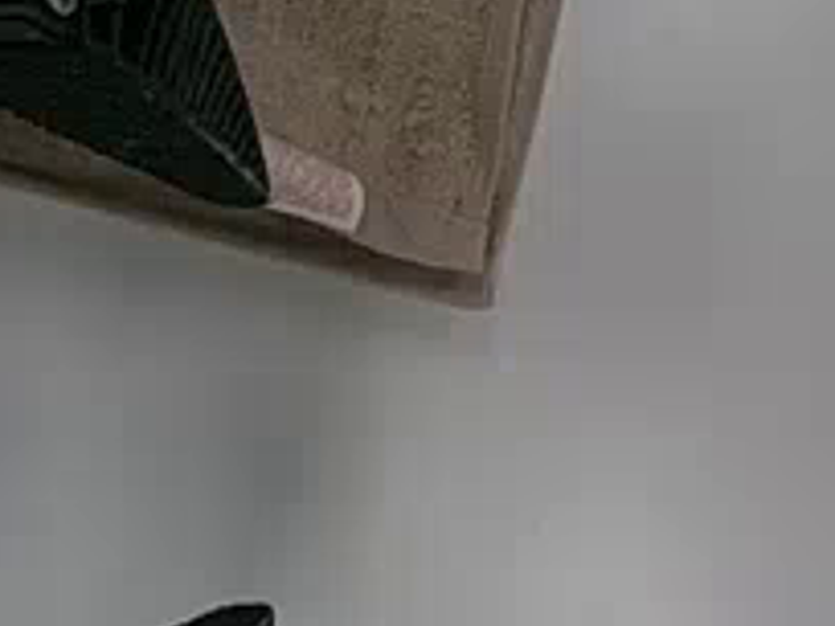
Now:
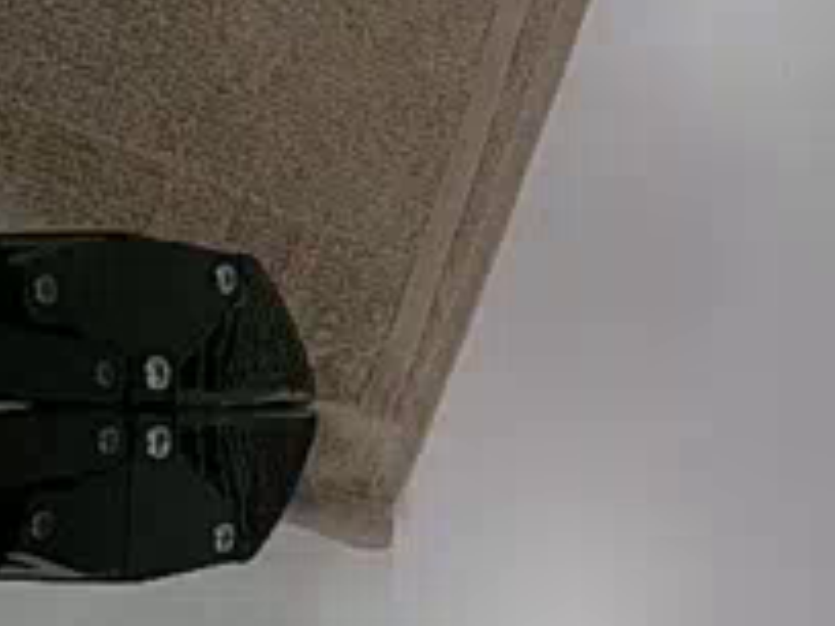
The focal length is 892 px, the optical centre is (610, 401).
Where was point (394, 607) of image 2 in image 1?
[482, 359]
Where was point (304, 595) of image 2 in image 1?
[400, 342]
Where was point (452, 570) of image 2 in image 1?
[531, 326]
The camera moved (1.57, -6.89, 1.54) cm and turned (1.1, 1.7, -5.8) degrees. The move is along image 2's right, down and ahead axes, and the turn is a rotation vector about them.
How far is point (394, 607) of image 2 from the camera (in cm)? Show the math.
Match in image 1: (482, 359)
Lens distortion: small
Corrected for the turn = (482, 359) rotated by (-1.1, -1.7, 5.8) degrees = (459, 362)
Disparity in y = 362 − 607 = -245 px
Pixels from centre = 362 − 401 = -39 px
Depth = (focal length × move down − pixels from centre × move ahead) / disparity = (892 × (-6.89) − (-39) × 1.54) / (-245) = (-6145.88 − (-60.06)) / (-245) = -6085.82 / (-245) = 24.8 cm
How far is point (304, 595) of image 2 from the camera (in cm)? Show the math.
Match in image 1: (400, 342)
Lens distortion: small
Corrected for the turn = (400, 342) rotated by (-1.1, -1.7, 5.8) degrees = (378, 336)
Disparity in y = 336 − 595 = -259 px
Pixels from centre = 336 − 401 = -65 px
Depth = (focal length × move down − pixels from centre × move ahead) / disparity = (892 × (-6.89) − (-65) × 1.54) / (-259) = (-6145.88 − (-100.1)) / (-259) = -6045.78 / (-259) = 23.3 cm
